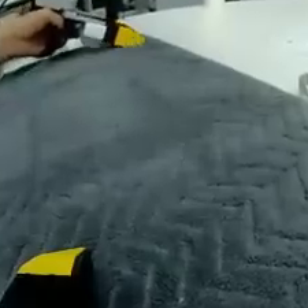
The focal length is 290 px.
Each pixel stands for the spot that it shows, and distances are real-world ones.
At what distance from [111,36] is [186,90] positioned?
195mm

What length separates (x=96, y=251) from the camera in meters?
0.13

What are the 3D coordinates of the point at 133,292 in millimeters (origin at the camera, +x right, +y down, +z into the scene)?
(-12, 57, 113)

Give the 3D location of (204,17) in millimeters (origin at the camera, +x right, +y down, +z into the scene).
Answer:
(99, -303, 587)

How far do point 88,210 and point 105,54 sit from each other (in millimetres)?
309

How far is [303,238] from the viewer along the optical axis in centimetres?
11.4

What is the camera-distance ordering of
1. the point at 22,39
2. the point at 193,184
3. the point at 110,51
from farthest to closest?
the point at 110,51 → the point at 22,39 → the point at 193,184

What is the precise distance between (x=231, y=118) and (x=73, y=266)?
0.507 feet

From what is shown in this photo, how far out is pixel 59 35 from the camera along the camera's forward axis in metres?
0.40

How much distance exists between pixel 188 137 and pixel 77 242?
103 mm

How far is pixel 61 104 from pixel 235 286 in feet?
0.79

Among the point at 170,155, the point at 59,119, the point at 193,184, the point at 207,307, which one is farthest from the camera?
the point at 59,119

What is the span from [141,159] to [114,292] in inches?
3.62

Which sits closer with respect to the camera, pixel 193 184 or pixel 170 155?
pixel 193 184

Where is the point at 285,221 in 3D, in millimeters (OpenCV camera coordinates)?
(60, 33, 125)

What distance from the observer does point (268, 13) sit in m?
0.58

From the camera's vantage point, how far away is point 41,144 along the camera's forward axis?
0.23 meters

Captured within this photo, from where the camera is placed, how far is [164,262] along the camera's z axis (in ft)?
0.40

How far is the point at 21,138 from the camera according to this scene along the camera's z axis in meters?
0.24

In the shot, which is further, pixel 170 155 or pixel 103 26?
pixel 103 26

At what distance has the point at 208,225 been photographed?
13.4cm

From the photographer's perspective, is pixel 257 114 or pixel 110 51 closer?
pixel 257 114

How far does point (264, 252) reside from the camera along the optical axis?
0.11m
